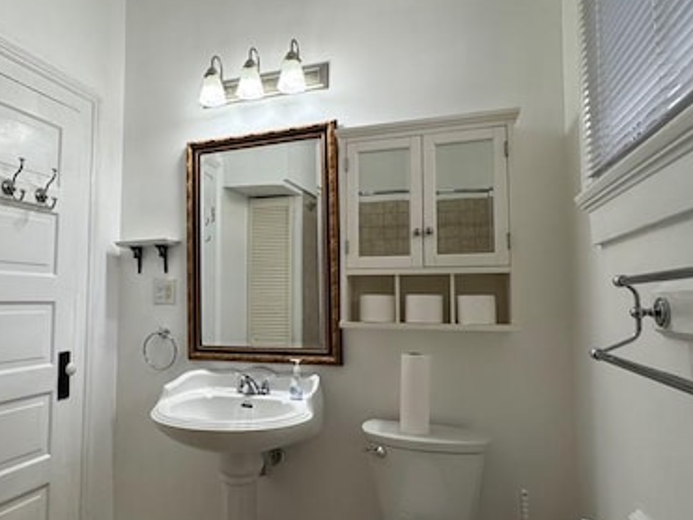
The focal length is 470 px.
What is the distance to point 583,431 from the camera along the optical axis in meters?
1.65

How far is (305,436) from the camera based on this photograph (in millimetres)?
1619

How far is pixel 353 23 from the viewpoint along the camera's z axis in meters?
2.02

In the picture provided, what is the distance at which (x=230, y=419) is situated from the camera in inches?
69.5

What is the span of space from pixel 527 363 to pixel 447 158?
0.77 meters

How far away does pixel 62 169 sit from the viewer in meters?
1.79

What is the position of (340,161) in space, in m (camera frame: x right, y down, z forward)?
(-0.04, -0.37, 1.86)

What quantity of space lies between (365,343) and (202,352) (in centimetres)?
71

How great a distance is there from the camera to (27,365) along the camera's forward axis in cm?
160

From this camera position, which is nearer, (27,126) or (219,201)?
(27,126)

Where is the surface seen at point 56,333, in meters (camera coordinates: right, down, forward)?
(-1.20, 0.31, 1.74)

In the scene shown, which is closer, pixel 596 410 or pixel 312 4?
pixel 596 410

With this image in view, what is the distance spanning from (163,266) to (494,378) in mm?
1441

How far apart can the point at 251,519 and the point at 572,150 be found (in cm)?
171

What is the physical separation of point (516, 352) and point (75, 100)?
6.66 feet

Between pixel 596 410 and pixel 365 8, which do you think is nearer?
pixel 596 410

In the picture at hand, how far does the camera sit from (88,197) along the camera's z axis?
193 cm

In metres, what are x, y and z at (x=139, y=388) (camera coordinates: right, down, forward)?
(-0.98, 0.60, 2.04)

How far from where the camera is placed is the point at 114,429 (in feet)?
6.73

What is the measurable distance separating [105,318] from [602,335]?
1.89 meters

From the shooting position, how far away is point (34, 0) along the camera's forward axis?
1.72 m
